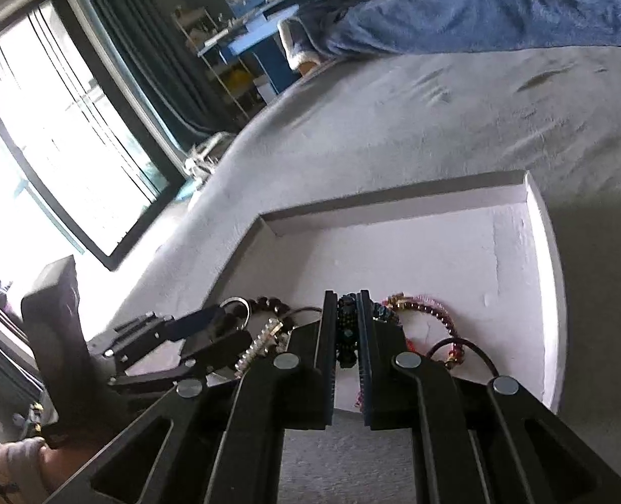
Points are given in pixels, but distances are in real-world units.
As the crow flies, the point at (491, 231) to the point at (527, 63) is 18 inches.
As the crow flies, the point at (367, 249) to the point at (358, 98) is 17 inches.
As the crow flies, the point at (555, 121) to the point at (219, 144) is 65 inches.
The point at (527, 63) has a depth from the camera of 16 inches.
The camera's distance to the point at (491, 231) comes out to 9 inches.
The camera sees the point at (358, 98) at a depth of 23 inches.
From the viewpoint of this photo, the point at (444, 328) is 8 inches away.
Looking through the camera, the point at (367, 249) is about 11 inches away.
